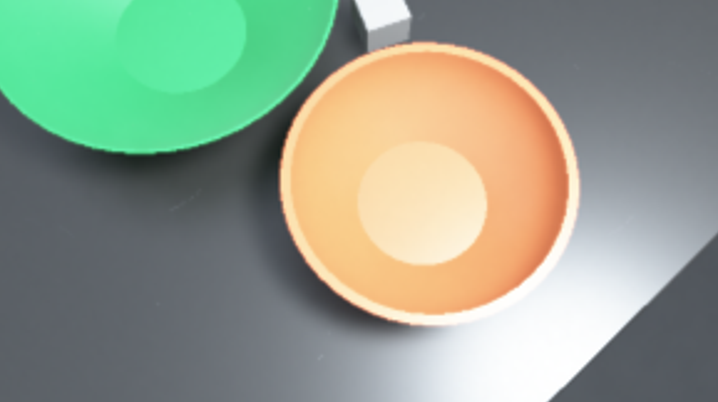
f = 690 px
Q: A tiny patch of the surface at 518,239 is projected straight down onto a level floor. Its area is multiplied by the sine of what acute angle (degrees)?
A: 42°
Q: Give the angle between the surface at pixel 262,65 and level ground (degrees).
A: 40°
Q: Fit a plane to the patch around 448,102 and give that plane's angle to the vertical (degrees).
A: 42°
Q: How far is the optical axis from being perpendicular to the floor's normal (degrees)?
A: 73°
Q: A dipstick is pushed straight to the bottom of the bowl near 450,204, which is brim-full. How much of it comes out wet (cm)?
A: 3.9 cm
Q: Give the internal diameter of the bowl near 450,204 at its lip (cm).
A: 12.4 cm
